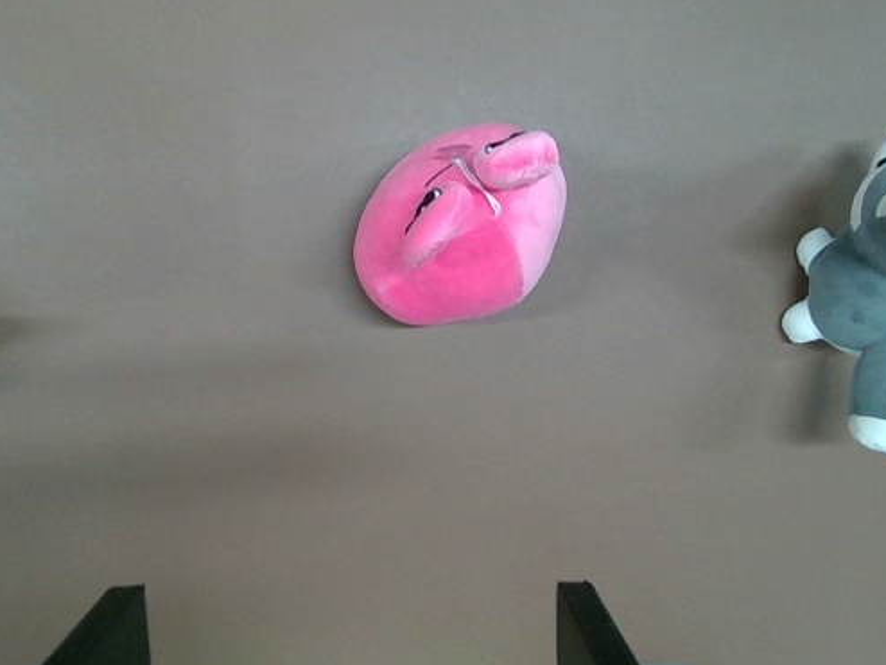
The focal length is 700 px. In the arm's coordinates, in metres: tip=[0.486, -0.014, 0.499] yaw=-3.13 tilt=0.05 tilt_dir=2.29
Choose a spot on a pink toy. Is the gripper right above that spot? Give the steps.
Pink toy: pixel (460, 223)
Going straight down, the gripper lands at: (366, 325)
Gap right in the image ≈ 0.069 m
Gap up in the image ≈ 0.092 m
Image right, in the arm's axes = (cos(yaw), sin(yaw)) = (cos(-3.13), sin(-3.13)) = (-1.000, -0.012)
Image up, in the arm's axes = (-sin(yaw), cos(yaw)) = (0.012, -1.000)
Move = gap right * image right + gap up * image up = 0.069 * (-1.000, -0.012) + 0.092 * (0.012, -1.000) = (-0.068, -0.093) m
Goal = tip + move = (0.486, -0.014) + (-0.068, -0.093) = (0.418, -0.107) m
Distance to move = sqrt((-0.068)^2 + (-0.093)^2) = 0.115 m
Lined up (within 0.02 m)? 0.115 >= 0.02, so no
